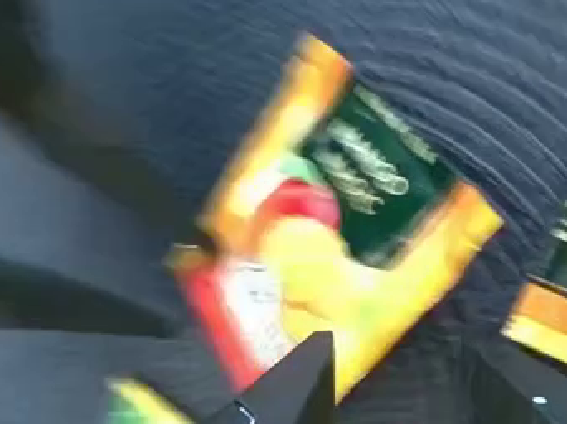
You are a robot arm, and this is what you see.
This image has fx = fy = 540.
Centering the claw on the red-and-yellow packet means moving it 0.018 meters left and 0.021 meters up.
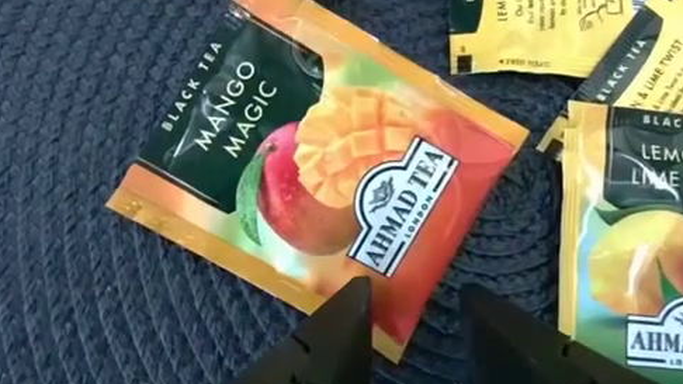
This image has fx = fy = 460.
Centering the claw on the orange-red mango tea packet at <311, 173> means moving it 0.025 meters left and 0.030 meters up.
